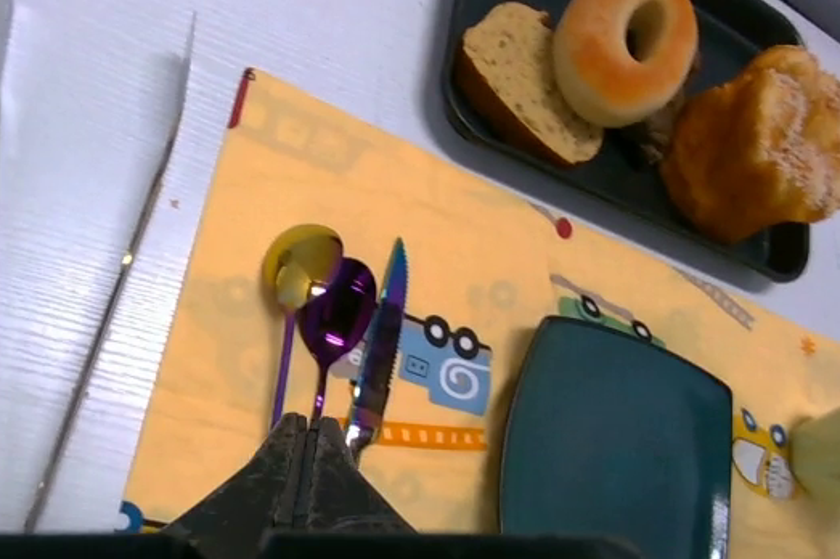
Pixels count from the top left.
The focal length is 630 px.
Tell me whether the toast slice @ column 503, row 76 is left or right of the end effector.
=> Compared with the jaws, the toast slice @ column 503, row 76 is off to the right.
how far is the hand from the doughnut @ column 625, row 40 at the finger tips
=> The gap between the jaw tips and the doughnut @ column 625, row 40 is about 357 millimetres.
Going 600 millimetres along the direction the fingers point: short of the toast slice @ column 503, row 76 still?
=> No
